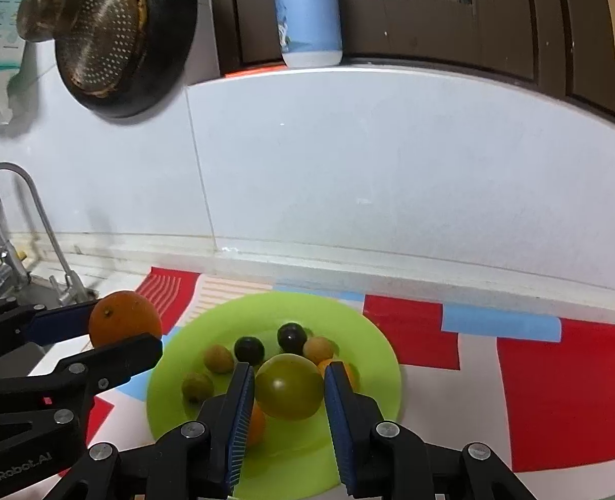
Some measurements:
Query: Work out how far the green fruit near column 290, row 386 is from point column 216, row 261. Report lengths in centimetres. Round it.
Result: roughly 29 centimetres
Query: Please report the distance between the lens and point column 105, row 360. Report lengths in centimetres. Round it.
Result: roughly 10 centimetres
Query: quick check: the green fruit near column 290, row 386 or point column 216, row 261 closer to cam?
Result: the green fruit near column 290, row 386
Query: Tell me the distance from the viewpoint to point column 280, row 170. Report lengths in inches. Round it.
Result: roughly 12 inches
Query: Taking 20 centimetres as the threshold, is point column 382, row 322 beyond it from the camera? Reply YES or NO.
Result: YES
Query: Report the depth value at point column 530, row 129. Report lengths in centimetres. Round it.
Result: roughly 21 centimetres
